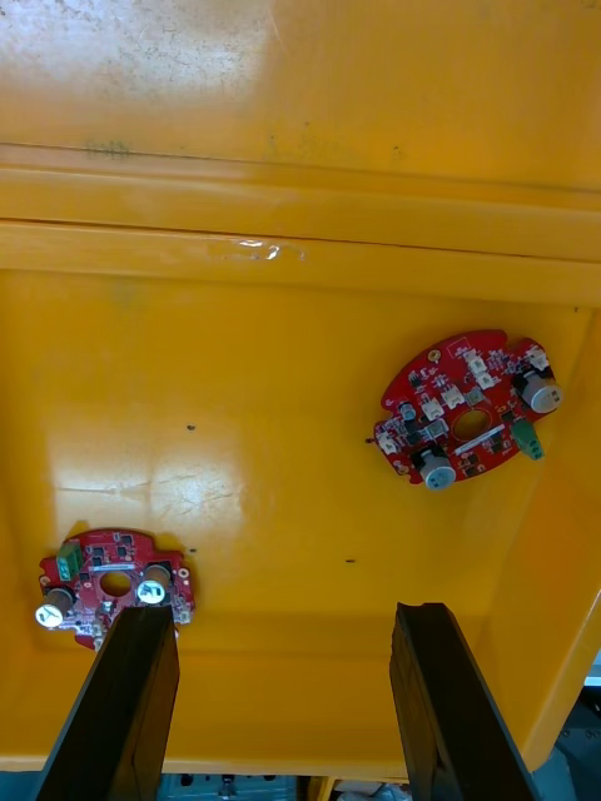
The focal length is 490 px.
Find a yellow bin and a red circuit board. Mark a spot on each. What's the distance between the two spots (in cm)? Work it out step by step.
Yellow bin: pixel (247, 393), depth ≈ 24.9 cm
Red circuit board: pixel (432, 377), depth ≈ 23.2 cm
Difference in the image plane ≈ 8.9 cm
Depth difference = 24.9 - 23.2 = 1.7 cm
Straight-line distance = √(difference in the image plane² + depth difference²) = √(8.9² + 1.7²) = 9.1 cm
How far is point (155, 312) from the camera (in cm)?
22.9
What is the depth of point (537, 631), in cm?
27.0
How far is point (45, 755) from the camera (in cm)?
27.9
